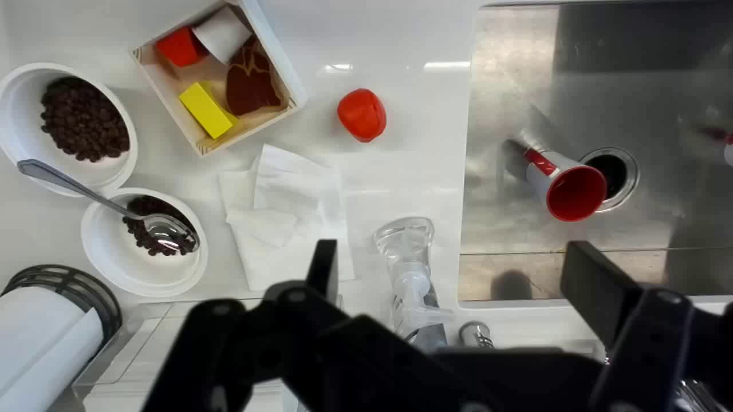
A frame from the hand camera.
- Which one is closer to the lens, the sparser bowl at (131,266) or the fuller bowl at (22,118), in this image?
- The fuller bowl
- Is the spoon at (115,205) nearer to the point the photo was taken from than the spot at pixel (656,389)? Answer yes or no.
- No
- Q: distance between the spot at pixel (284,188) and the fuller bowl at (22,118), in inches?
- Approx. 12.2 inches
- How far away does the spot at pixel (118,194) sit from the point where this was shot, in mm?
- Approx. 500 millimetres
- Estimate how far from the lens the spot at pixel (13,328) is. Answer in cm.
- Approx. 50.3 centimetres
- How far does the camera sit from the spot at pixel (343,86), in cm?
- Approx. 49.9 centimetres
